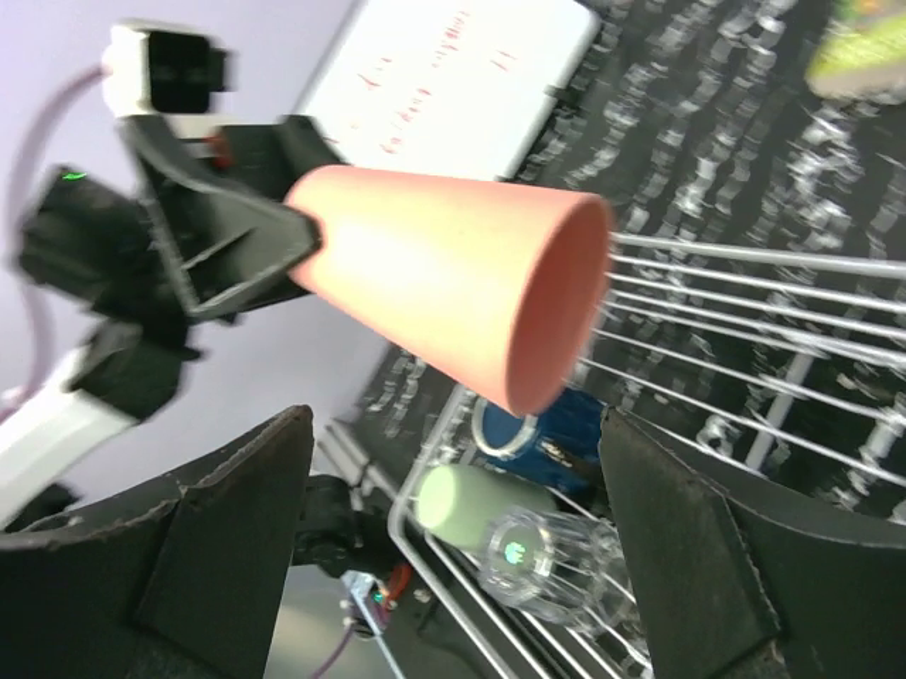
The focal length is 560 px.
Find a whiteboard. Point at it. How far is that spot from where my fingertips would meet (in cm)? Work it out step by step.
Where the fingertips would meet: pixel (452, 418), depth ≈ 14.9 cm
Whiteboard: pixel (429, 85), depth ≈ 75.4 cm
Ahead = object depth - fingertip depth = 75.4 - 14.9 = 60.5 cm
Right of the fingertips ≈ -3.8 cm
Down from the fingertips ≈ -37.5 cm
Straight-line distance = sqrt(ahead^2 + right^2 + down^2) = sqrt(60.5^2 + (-3.8)^2 + (-37.5)^2) = 71.3 cm
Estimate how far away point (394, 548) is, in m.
0.602
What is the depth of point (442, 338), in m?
0.195
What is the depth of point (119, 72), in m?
0.287
